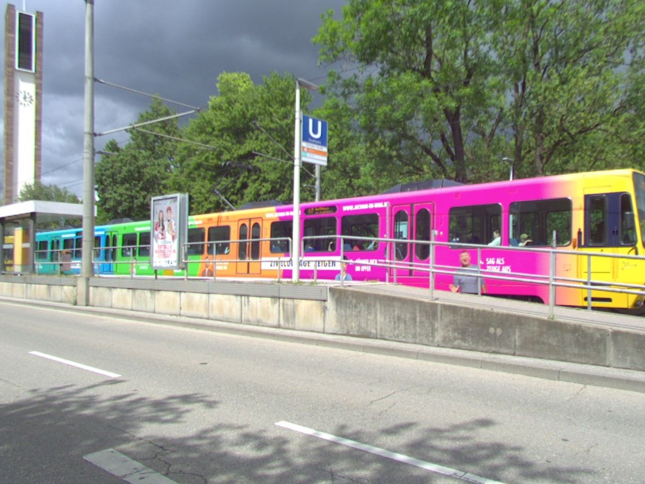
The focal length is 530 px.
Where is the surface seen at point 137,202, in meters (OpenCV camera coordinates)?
(-11.91, -2.42, 34.26)

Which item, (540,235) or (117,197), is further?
(117,197)

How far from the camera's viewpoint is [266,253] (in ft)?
62.8

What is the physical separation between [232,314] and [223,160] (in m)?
18.9

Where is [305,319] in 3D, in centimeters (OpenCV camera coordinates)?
(-32, 142, 995)

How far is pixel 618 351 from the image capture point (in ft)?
20.7

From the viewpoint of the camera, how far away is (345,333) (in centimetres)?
929

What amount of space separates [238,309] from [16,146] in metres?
74.4

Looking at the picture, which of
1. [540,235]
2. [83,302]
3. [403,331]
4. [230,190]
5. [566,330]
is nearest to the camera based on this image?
[566,330]

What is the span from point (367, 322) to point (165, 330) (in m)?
4.85

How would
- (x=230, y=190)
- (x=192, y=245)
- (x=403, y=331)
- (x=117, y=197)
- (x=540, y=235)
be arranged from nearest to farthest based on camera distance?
(x=403, y=331)
(x=192, y=245)
(x=540, y=235)
(x=230, y=190)
(x=117, y=197)

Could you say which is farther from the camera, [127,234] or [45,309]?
[127,234]

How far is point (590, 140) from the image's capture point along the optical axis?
19.6m

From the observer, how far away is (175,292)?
13.0 meters

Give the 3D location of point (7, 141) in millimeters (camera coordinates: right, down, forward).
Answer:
(-42046, -13001, 71846)

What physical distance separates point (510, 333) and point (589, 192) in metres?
6.15

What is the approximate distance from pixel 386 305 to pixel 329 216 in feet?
28.6

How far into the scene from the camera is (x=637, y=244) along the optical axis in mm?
11124

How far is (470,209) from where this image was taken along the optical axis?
16.2 m

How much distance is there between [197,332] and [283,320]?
1.95 metres

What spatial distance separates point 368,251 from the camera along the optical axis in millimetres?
16021

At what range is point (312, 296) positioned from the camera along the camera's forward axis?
9.81m

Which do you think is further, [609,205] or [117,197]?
[117,197]
